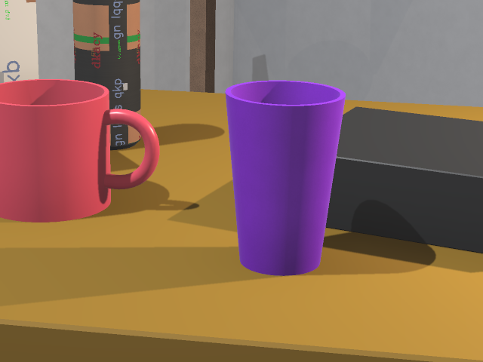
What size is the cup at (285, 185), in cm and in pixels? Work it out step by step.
True span ~ 11.6 cm
Endpoints: (285, 81), (285, 275)
Apparent span = 275 - 81 = 194 px
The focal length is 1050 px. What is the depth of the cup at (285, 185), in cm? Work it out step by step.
Depth = focal length * true span / apparent span = 1050 * 11.6 / 194 = 62.8 cm
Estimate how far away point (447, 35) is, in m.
3.671
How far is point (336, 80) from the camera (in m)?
4.101
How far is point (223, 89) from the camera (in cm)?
452.8
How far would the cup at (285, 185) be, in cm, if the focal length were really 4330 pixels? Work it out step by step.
Depth = focal length * true span / apparent span = 4330 * 11.6 / 194 = 258.9 cm
